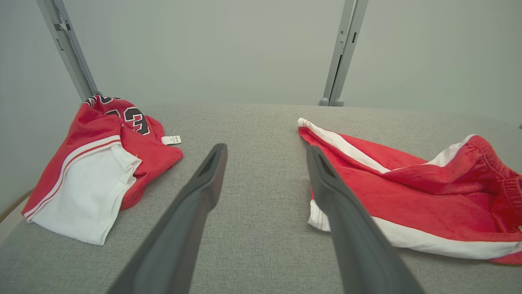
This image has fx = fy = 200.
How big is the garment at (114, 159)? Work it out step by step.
Real size ≈ 22.4 cm
Opposite edges: (71, 237), (141, 113)
Size in pixels = sqrt((141 - 71)^2 + (237 - 113)^2) = 142 px
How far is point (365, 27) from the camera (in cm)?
69.6
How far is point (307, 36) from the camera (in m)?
0.717
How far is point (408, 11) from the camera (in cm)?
66.2
